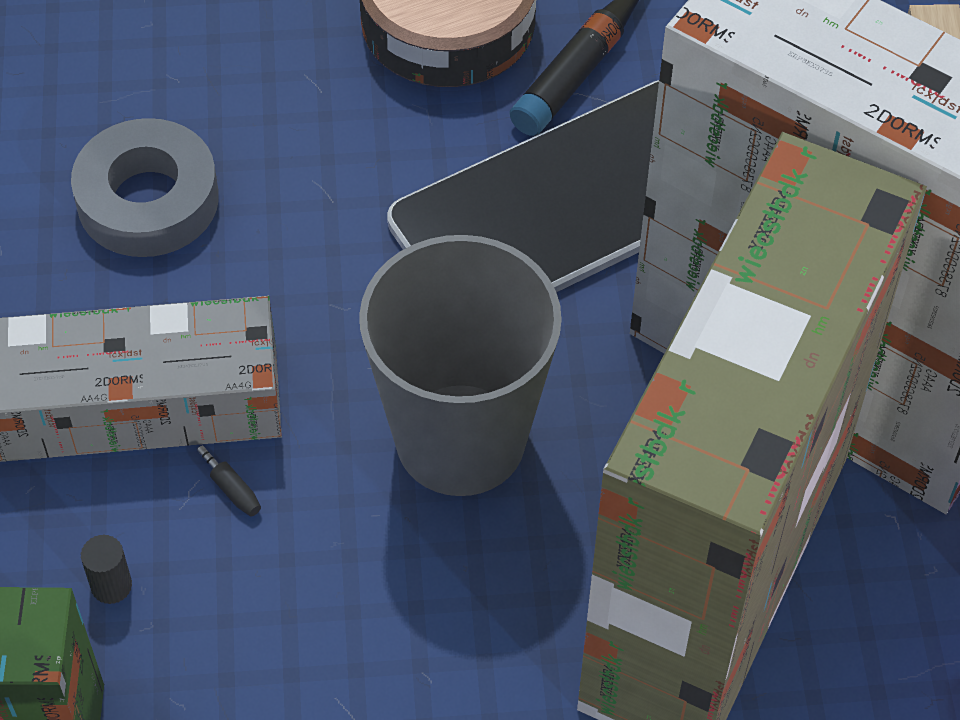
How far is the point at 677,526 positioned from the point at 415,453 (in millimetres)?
205

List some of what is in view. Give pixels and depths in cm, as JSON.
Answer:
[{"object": "cap", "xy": [106, 569], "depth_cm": 87.2}, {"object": "plug", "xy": [231, 484], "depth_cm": 91.5}]

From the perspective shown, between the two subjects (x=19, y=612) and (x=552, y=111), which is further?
(x=552, y=111)

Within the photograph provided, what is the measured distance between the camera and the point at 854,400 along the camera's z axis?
84.4 centimetres

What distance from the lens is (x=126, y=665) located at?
881mm

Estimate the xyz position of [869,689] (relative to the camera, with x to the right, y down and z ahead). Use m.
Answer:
(0.157, 0.133, 0.877)

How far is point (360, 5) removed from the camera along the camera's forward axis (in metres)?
1.044

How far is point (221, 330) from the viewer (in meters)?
0.919

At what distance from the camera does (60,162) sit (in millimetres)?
1018

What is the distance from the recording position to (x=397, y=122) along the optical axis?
1032 mm

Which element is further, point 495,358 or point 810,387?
point 495,358

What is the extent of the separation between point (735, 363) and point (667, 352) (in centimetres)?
2.3

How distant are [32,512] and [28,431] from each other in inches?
1.37

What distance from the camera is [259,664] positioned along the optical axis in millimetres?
881

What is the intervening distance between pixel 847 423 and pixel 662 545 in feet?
0.516

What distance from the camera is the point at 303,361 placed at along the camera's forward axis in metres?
0.960

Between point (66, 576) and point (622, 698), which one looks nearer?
point (622, 698)

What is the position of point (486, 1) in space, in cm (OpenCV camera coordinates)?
(0.3, -16.9, 102.7)
